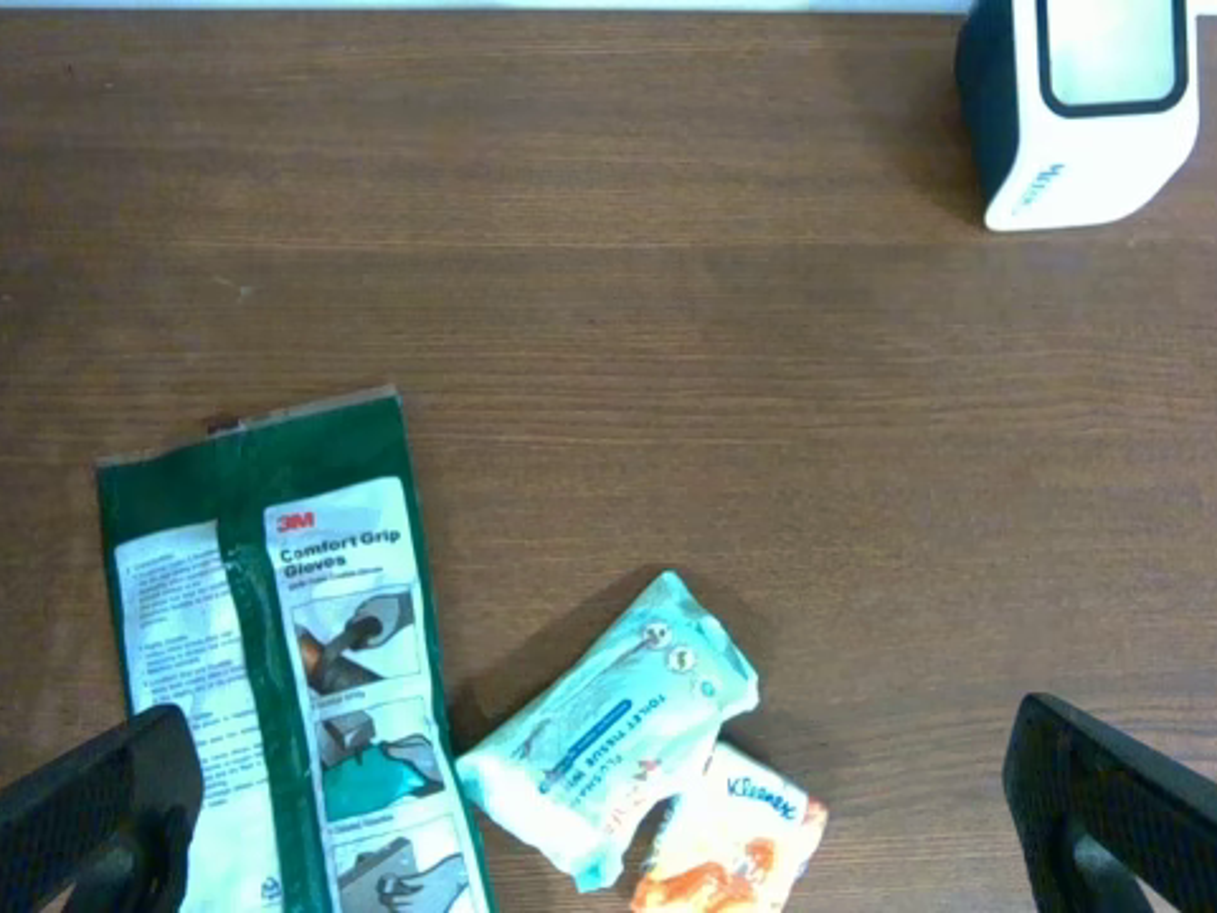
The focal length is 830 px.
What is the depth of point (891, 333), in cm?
41.3
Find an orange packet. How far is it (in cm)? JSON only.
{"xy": [744, 825], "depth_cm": 32.6}
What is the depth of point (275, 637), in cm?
33.8
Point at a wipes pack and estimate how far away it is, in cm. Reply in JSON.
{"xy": [602, 746], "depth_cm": 31.9}
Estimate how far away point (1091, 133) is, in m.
0.378
